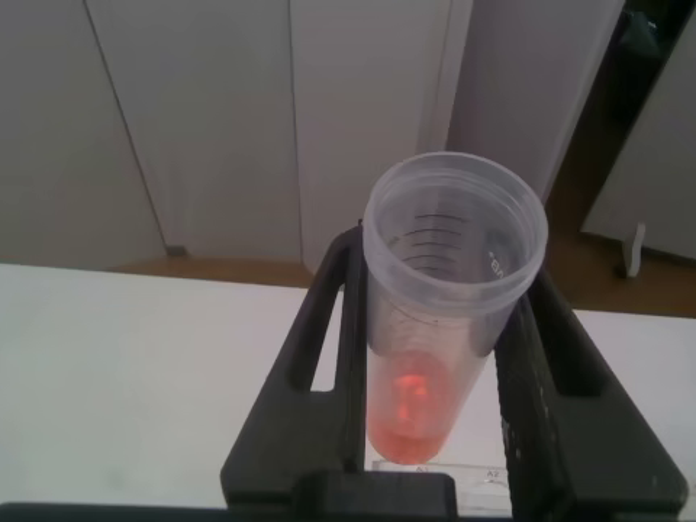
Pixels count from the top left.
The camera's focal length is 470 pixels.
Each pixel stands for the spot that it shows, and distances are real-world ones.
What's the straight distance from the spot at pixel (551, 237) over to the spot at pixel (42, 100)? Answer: Roughly 140.7cm.
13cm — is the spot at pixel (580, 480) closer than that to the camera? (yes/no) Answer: Yes.
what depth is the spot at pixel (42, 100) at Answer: Roughly 105.4cm.
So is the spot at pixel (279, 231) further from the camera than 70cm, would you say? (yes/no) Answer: Yes.
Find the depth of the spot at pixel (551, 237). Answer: Roughly 148.8cm.
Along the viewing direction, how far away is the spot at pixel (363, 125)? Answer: Roughly 90.9cm.
